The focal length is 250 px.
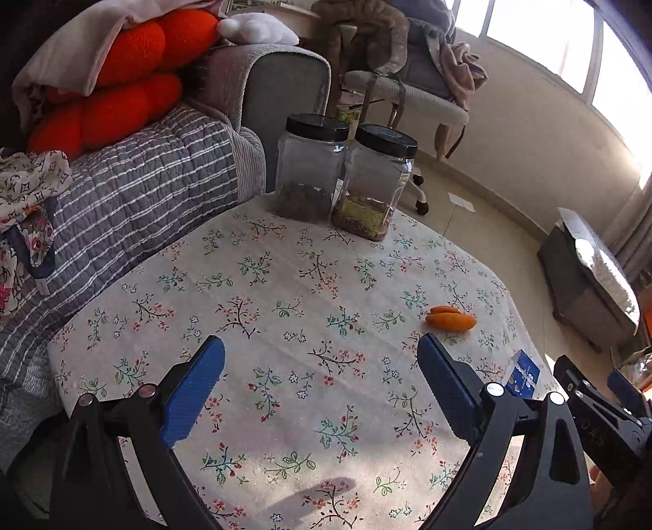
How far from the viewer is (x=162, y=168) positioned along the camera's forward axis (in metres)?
0.256

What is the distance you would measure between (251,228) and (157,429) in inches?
13.13

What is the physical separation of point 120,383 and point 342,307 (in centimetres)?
26.8

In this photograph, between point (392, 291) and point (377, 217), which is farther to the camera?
point (377, 217)

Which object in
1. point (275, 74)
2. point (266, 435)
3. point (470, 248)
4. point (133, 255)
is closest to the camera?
point (266, 435)

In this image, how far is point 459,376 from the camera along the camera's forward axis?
7.6cm

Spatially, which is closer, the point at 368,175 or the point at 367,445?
the point at 367,445

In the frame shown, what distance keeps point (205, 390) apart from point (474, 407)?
10.1 centimetres

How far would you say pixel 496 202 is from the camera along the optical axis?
4.403 ft

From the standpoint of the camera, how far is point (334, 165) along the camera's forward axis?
0.335 meters

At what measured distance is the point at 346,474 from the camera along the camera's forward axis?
16.7 centimetres

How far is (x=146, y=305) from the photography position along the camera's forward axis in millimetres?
238

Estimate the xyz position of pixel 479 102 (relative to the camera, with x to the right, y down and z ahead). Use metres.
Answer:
(0.990, -1.051, 1.079)

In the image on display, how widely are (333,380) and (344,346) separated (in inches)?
1.62

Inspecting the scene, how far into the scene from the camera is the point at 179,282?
27.0cm

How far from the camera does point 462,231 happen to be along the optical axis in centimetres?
101.9

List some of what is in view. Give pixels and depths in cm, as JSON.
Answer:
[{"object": "blue box", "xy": [523, 374], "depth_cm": 23.9}, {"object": "striped grey sofa", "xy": [135, 204], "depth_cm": 24.0}, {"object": "orange peel", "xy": [450, 318], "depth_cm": 28.5}]

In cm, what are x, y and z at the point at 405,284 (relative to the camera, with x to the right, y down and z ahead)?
(11.8, 2.0, 33.9)
